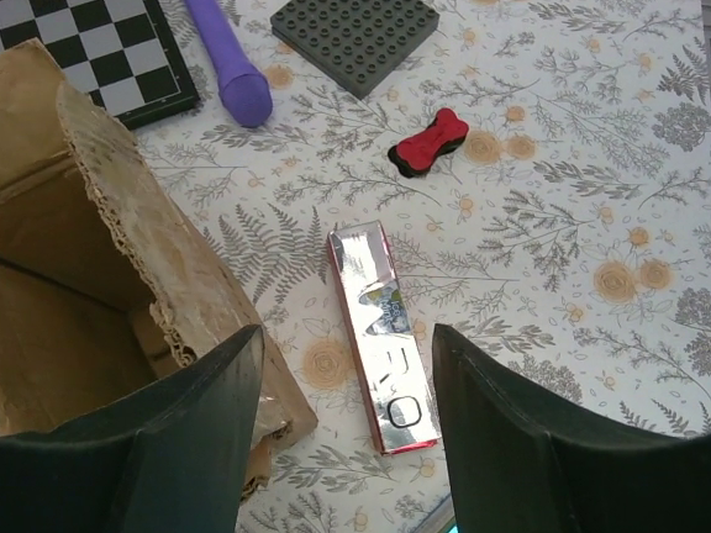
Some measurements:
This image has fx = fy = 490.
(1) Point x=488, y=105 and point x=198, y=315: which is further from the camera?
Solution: point x=488, y=105
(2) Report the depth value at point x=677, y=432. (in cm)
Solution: approximately 41.6 cm
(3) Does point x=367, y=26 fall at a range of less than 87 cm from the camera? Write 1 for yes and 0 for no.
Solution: 1
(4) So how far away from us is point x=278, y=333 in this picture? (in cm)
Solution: approximately 42.8 cm
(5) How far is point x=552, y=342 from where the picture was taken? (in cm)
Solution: approximately 43.6 cm
